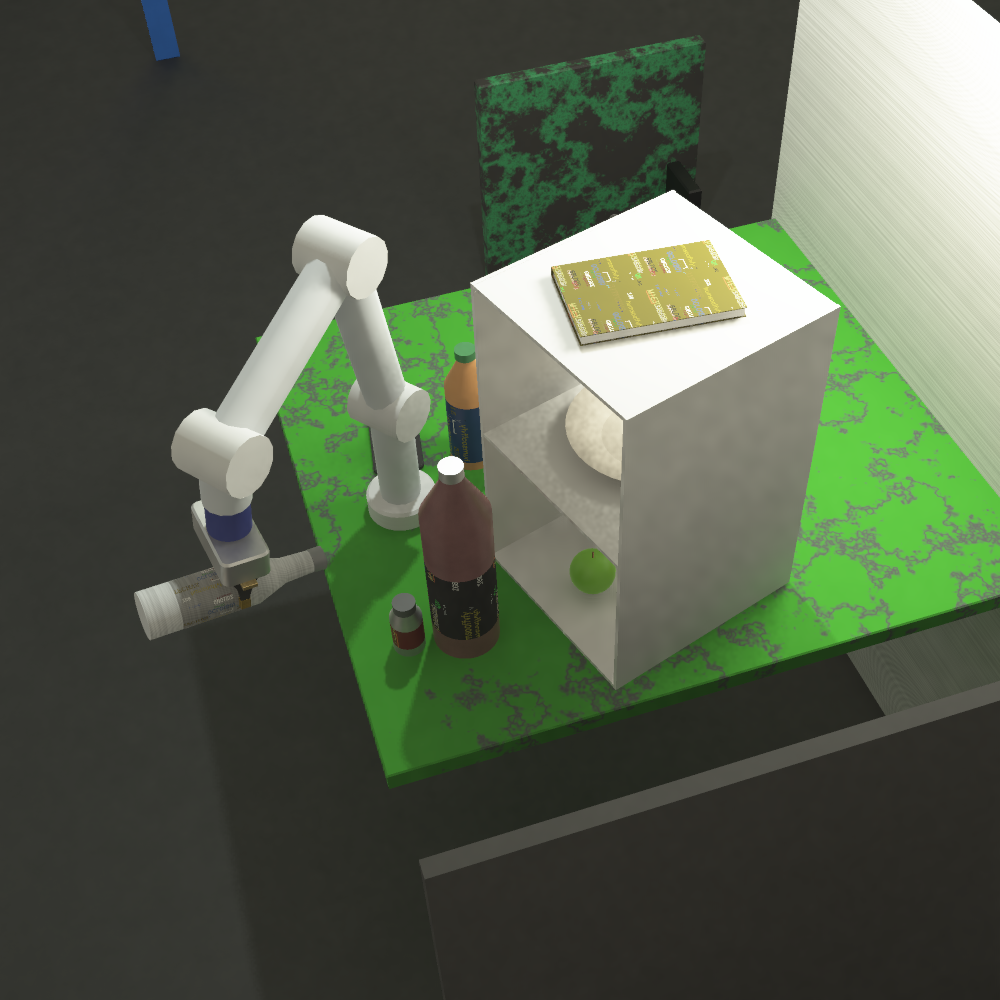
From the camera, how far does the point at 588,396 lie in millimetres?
1664

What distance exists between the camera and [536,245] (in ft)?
10.683

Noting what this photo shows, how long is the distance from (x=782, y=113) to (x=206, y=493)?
2833 millimetres

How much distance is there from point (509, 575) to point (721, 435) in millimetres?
456

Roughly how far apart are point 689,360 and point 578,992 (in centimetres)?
69.9

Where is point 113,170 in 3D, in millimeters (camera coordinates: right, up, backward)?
(-1097, 935, -3756)

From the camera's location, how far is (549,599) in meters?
1.764

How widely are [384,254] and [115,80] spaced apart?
2.961 meters

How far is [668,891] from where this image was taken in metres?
1.342

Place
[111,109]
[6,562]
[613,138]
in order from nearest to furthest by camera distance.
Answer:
[6,562], [613,138], [111,109]

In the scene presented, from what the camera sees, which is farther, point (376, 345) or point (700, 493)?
point (376, 345)

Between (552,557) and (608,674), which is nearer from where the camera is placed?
(608,674)

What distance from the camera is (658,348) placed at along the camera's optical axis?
1.398m

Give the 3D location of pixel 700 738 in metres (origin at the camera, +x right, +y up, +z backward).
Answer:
(0.363, -0.432, -2.397)

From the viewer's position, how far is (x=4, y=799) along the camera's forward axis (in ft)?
7.773

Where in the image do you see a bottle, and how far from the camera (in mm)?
(213, 595), 1578 mm

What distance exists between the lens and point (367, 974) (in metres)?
2.122

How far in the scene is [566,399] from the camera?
5.545 ft
